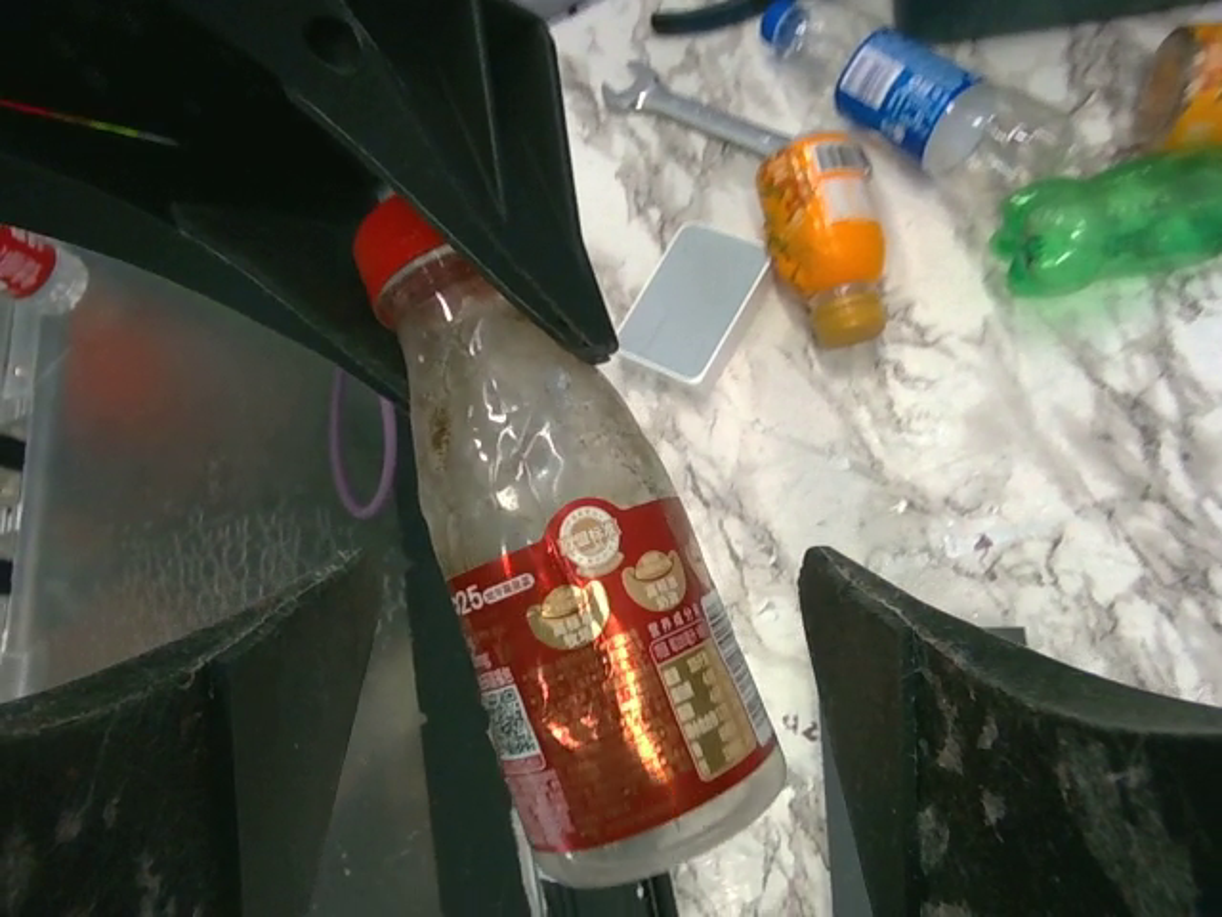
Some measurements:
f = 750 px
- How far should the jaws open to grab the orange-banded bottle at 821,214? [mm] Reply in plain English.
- Width-wise, the orange-banded bottle at 821,214 comes in at 63 mm.
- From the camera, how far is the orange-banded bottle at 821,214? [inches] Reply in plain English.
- The orange-banded bottle at 821,214 is at a depth of 16.5 in.
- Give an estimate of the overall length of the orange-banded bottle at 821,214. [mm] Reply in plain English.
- The physical length of the orange-banded bottle at 821,214 comes to roughly 121 mm.
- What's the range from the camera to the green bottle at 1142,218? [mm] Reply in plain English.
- Looking through the camera, the green bottle at 1142,218 is about 370 mm away.
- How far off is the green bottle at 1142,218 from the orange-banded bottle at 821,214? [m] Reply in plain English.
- The 3D distance between the orange-banded bottle at 821,214 and the green bottle at 1142,218 comes to 0.157 m.
